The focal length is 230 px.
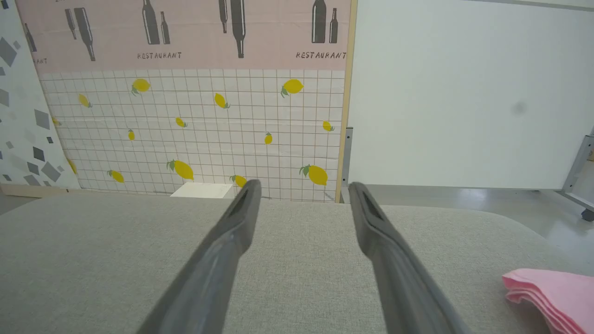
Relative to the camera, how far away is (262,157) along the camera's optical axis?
3.126 feet

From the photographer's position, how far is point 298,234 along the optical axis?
36.4 centimetres

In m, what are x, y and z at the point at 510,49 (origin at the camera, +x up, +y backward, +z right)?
(0.464, -0.871, 0.848)

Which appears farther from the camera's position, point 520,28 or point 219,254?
point 520,28

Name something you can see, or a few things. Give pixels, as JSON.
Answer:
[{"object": "light pink soft cloth garment", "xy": [552, 292]}]

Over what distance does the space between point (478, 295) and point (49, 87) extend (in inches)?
58.51

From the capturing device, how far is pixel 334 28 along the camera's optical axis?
764 mm

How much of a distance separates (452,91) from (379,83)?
1.009 feet

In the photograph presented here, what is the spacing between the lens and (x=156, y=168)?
101.6cm

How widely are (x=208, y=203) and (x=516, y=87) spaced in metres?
1.26

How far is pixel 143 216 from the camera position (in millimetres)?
410

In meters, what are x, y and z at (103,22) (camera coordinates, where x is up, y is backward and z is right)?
(0.526, -0.796, -0.708)

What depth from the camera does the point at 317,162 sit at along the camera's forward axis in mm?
941

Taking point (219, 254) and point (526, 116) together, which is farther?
point (526, 116)

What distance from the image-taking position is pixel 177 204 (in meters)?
0.45

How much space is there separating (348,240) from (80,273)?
367 mm

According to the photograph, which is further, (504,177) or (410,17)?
(504,177)

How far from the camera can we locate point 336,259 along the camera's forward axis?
0.31 metres
